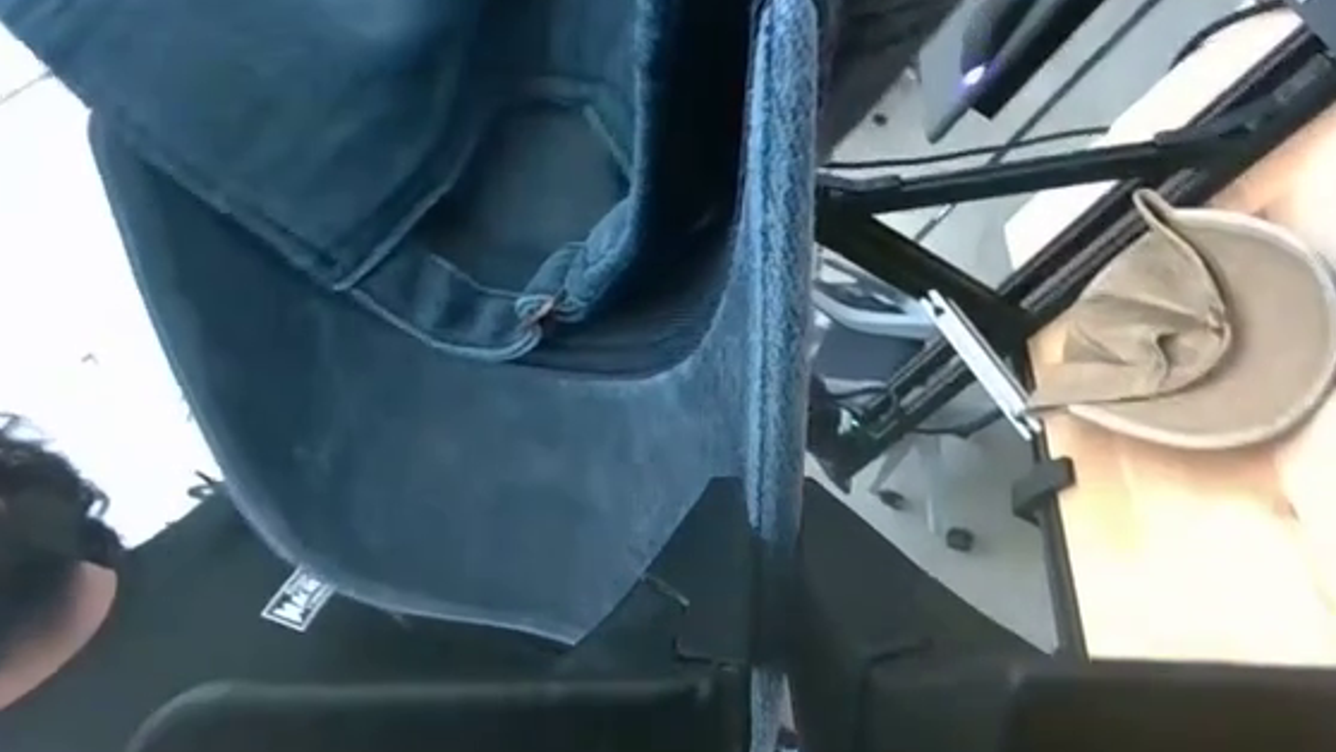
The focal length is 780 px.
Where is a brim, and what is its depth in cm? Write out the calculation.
Pixel: (1255, 398)
Opposite edges: (1176, 446), (1289, 232)
Size in the image = sqrt((1289 - 1176)**2 + (446 - 232)**2) = 242 px
Physical size ~ 14.4 cm
Depth = focal length * physical size / size in the image = 780 * 14.4 / 242 = 46.4 cm
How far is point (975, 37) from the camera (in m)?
0.950
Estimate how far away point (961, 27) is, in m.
1.011
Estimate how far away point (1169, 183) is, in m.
0.610
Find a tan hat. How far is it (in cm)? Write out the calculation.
Pixel: (1207, 329)
Opposite edges: (1168, 443), (1232, 215)
Size in the image = sqrt((1232 - 1168)**2 + (443 - 215)**2) = 237 px
Physical size ~ 15.5 cm
Depth = focal length * physical size / size in the image = 780 * 15.5 / 237 = 51.0 cm
